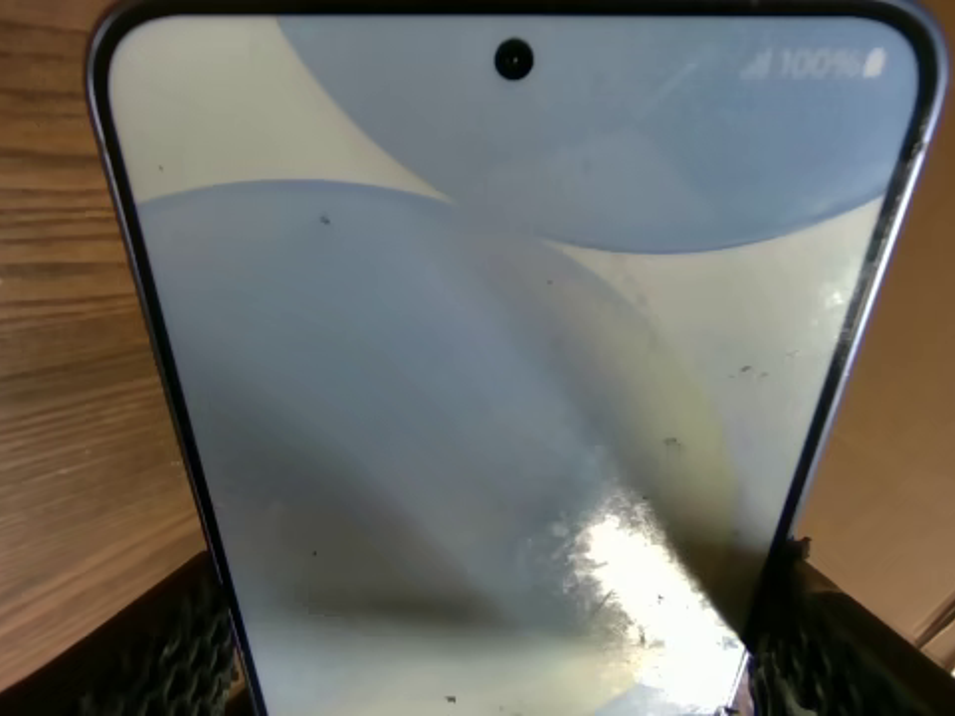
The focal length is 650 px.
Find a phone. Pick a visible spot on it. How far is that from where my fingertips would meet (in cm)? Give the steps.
Where the fingertips would meet: at (462, 588), depth ≈ 9.5 cm
Phone: at (510, 221), depth ≈ 6.2 cm
Forward = object depth − fingertip depth = 6.2 − 9.5 = -3.3 cm
Right of the fingertips ≈ 0.5 cm
Down from the fingertips ≈ -4.7 cm
Total distance = √(forward² + right² + down²) = √((-3.3)² + 0.5² + (-4.7)²) = 5.8 cm
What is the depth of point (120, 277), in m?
0.191
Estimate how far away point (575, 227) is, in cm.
6.2
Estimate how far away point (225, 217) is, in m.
0.063
